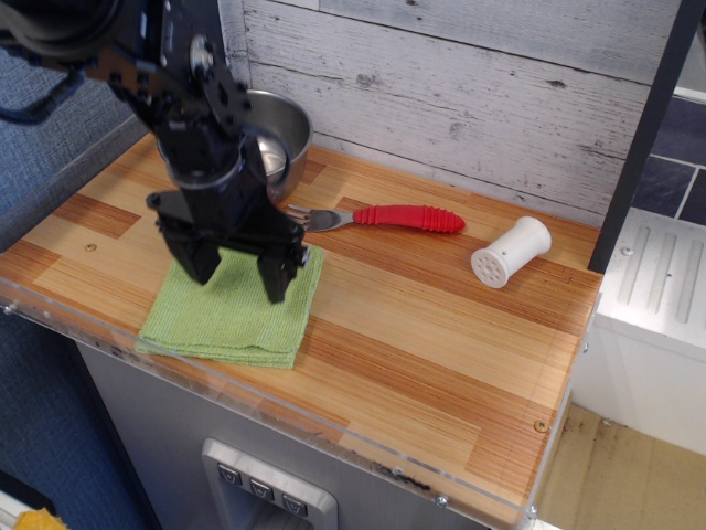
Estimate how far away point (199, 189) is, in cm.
35.2
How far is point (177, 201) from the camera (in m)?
0.406
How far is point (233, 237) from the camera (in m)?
0.408
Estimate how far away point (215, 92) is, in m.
0.317
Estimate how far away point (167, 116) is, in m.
0.331
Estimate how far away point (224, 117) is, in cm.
33.0
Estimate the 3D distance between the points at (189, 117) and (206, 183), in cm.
3.7
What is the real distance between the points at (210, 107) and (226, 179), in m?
0.047
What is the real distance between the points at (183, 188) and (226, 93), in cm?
5.6
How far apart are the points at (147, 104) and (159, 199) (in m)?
0.084
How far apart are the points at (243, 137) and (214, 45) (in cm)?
6.7
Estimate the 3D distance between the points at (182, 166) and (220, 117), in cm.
4.2
